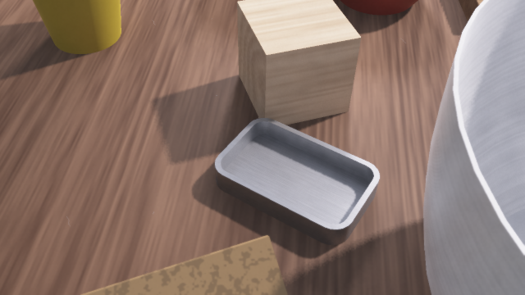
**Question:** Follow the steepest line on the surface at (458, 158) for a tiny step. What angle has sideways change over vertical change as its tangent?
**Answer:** 1 deg

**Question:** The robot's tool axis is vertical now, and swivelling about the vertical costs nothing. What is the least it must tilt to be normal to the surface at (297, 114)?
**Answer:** 90 deg

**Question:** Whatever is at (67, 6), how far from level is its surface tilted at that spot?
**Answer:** 82 deg

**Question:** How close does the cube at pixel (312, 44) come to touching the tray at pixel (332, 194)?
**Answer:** 0.4 cm

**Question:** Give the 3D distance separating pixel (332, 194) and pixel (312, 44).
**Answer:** 8.6 cm

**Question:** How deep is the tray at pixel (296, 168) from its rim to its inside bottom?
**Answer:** 1.1 cm

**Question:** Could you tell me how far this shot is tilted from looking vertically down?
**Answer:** 44 deg

